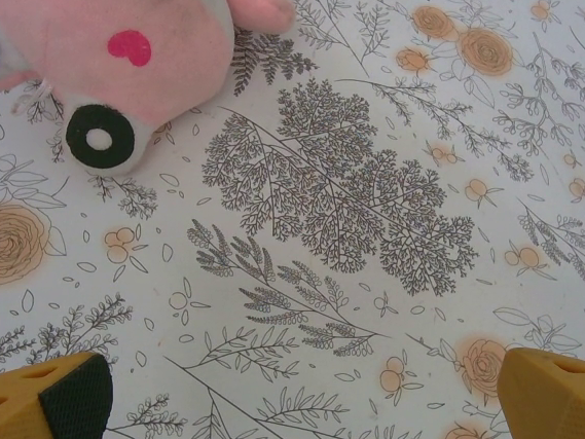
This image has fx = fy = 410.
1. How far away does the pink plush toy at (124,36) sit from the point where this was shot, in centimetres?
15.5 centimeters
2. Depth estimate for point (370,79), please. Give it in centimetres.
25.0 centimeters
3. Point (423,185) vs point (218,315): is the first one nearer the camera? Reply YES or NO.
NO
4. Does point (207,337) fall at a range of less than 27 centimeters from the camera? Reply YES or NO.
YES
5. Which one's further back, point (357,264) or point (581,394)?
point (357,264)
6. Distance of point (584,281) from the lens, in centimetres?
22.5 centimeters
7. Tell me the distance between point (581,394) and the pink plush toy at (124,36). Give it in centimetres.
17.4 centimeters
